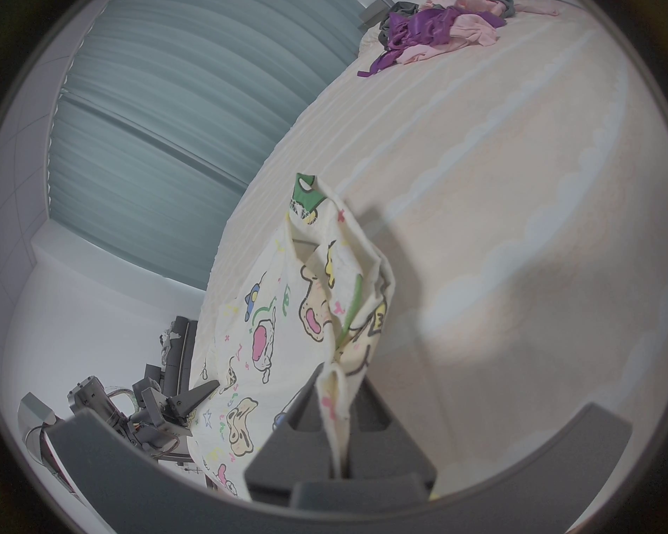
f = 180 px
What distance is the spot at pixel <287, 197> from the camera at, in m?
~0.319 metres
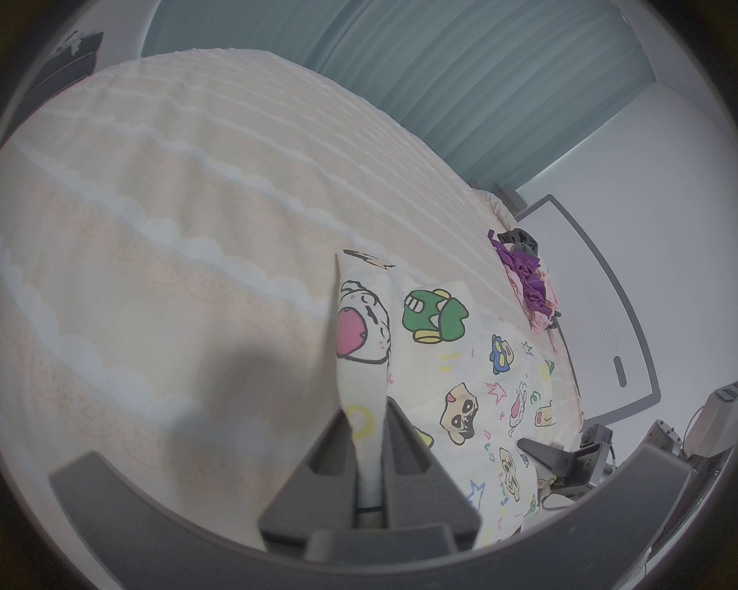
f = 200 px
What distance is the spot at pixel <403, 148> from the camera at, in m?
~0.493 metres
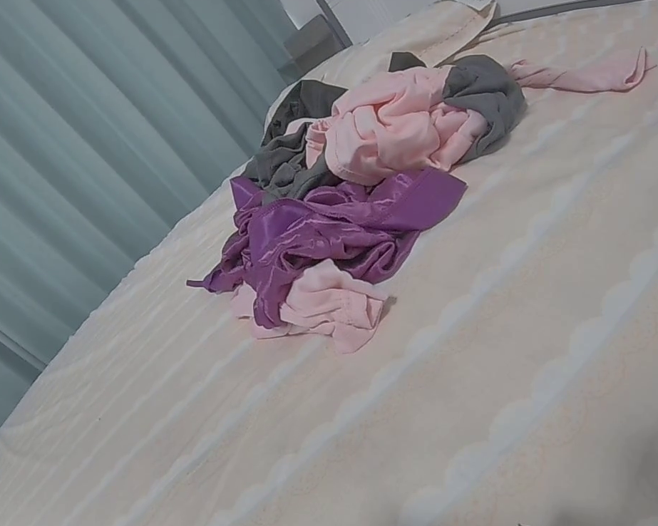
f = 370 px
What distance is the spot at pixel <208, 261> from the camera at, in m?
~0.610 metres
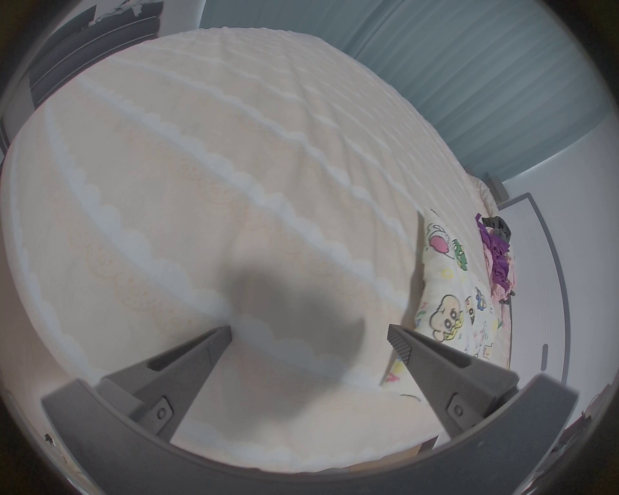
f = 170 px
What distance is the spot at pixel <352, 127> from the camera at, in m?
~0.211 metres
